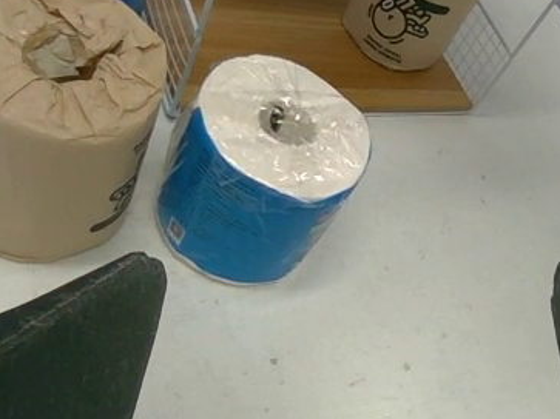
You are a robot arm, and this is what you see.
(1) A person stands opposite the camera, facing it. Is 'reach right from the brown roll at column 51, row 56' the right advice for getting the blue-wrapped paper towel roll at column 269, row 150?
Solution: No.
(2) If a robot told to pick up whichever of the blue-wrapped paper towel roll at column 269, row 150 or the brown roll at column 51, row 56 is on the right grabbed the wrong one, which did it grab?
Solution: The brown roll.
